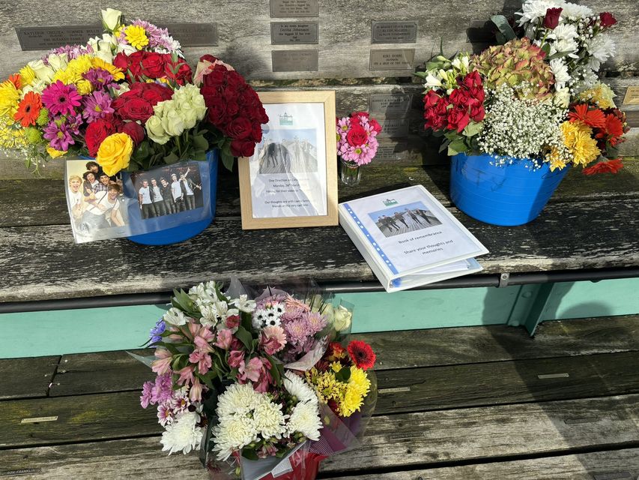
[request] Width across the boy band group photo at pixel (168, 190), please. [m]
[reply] 0.140 m
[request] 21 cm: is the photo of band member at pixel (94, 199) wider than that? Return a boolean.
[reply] false
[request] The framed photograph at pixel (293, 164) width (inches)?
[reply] 9.5 in
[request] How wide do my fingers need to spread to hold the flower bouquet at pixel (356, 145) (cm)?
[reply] 10.3 cm
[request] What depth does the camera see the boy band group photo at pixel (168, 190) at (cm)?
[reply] 150.5 cm
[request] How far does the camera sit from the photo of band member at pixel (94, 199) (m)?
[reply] 1.524 m
